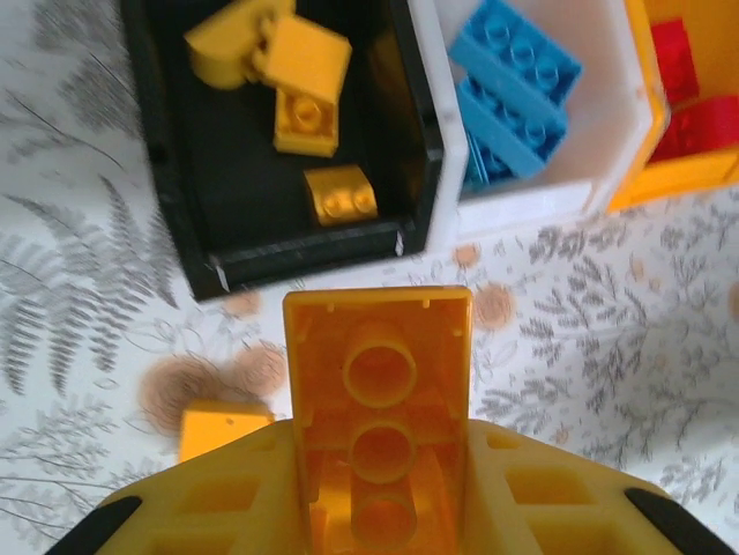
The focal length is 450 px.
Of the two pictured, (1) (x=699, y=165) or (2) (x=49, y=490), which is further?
(1) (x=699, y=165)

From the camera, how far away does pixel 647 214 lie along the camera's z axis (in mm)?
326

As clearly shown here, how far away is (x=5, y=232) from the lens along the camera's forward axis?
0.220 meters

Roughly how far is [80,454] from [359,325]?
0.717 ft

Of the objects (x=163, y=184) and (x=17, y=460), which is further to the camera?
(x=17, y=460)

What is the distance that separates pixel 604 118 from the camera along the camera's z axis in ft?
0.820

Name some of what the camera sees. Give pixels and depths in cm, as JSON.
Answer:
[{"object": "black bin", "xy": [313, 245], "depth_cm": 21.7}, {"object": "orange-yellow brick", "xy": [380, 383], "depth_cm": 7.8}]

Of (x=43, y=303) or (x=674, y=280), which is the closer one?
(x=43, y=303)

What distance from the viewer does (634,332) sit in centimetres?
31.5

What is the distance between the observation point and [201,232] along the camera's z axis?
0.203 m

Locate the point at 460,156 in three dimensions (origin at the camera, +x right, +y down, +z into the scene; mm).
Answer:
(39, -55, 204)

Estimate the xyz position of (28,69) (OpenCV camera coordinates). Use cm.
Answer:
(-17.7, -10.7, 22.9)

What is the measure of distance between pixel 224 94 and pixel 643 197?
0.861 ft

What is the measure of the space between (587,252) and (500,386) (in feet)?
0.369

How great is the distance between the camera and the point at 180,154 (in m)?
0.196

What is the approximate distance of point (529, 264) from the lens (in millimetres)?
297

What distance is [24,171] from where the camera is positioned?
0.225 meters

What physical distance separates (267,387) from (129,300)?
85 millimetres
